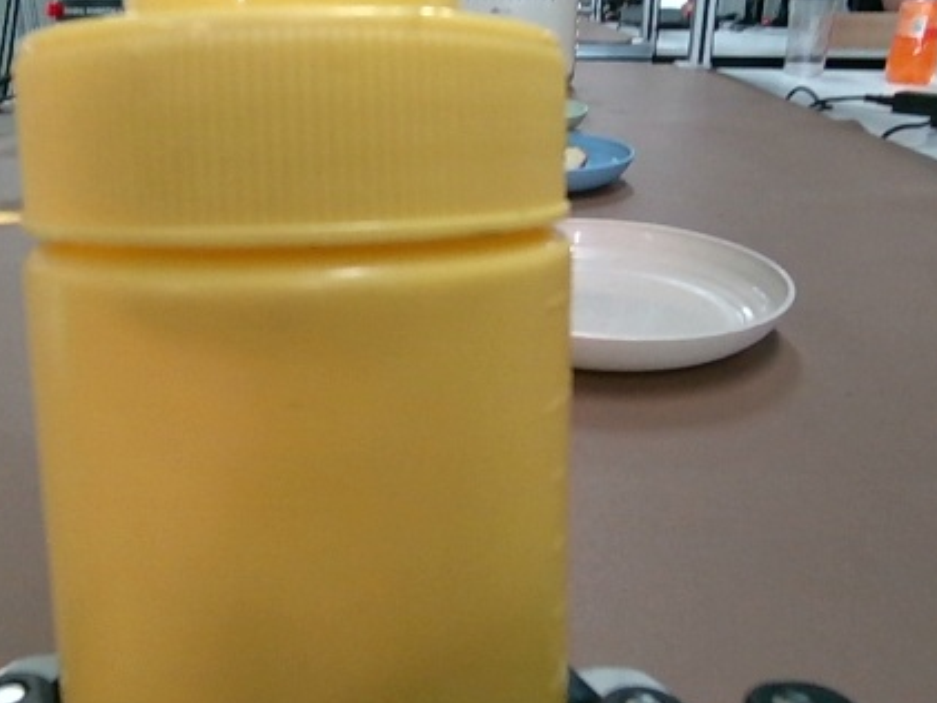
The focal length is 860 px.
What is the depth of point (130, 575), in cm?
8.0
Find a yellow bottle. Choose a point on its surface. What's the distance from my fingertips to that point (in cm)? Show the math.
Where the fingertips would meet: pixel (344, 613), depth ≈ 16.4 cm
Yellow bottle: pixel (297, 428), depth ≈ 7.5 cm
Ahead = object depth − fingertip depth = 7.5 − 16.4 = -8.9 cm
Right of the fingertips ≈ 0.2 cm
Down from the fingertips ≈ -4.9 cm
Distance = √(ahead² + right² + down²) = √((-8.9)² + 0.2² + (-4.9)²) = 10.2 cm
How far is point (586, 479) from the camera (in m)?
0.312
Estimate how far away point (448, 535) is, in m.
0.080
